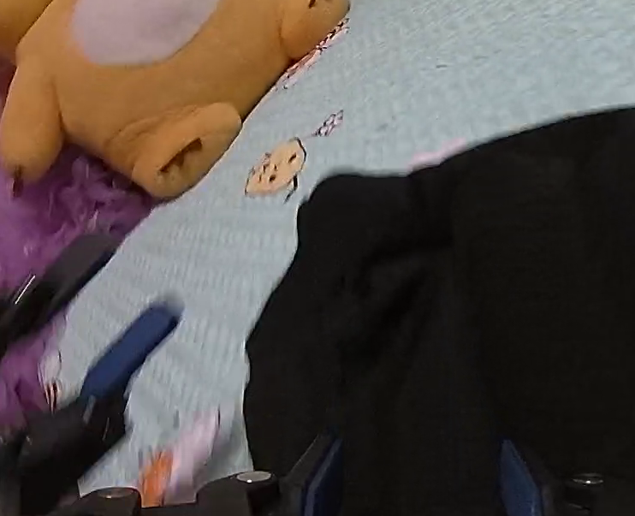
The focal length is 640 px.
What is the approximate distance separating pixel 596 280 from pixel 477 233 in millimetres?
57

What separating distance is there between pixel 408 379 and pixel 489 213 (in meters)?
0.068

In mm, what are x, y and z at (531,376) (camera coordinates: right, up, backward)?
(63, -35, -180)

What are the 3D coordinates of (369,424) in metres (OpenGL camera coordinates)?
(0.017, -0.058, -0.217)

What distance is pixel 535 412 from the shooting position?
17.2cm

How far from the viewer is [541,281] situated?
19.5cm

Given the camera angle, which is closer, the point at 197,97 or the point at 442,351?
the point at 442,351

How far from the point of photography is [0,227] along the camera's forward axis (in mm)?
851

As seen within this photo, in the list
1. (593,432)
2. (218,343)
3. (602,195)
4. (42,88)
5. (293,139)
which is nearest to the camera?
(593,432)

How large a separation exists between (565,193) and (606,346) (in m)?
0.065

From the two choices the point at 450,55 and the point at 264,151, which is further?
the point at 264,151

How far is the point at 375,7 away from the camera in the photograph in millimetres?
765

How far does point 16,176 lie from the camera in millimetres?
827

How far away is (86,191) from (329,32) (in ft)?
1.352

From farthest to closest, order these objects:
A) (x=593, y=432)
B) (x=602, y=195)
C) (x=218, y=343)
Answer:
(x=218, y=343) > (x=602, y=195) > (x=593, y=432)

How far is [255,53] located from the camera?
33.72 inches

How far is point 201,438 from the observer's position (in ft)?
1.188

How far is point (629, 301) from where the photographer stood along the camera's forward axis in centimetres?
16.8

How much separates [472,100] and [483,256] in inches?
7.37

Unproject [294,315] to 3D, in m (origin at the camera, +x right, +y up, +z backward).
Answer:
(-0.010, -0.025, -0.284)

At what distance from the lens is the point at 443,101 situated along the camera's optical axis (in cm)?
41.0

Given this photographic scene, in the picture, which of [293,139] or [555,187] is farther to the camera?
[293,139]
